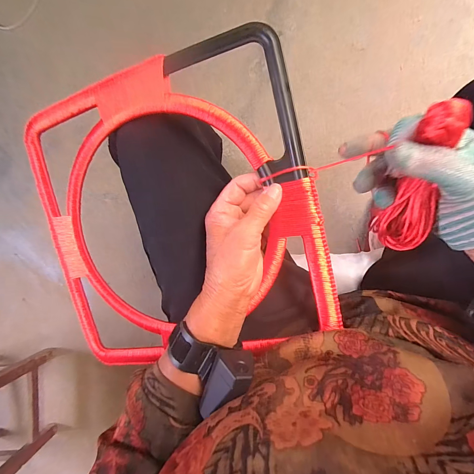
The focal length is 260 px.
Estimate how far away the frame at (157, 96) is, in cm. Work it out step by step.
Edges: (246, 22), (322, 331)
Actual size ~ 36.8 cm
Size in the image = sqrt((322 - 246)**2 + (331 - 22)**2) = 318 px
Depth = focal length * actual size / size in the image = 260 * 36.8 / 318 = 30.1 cm
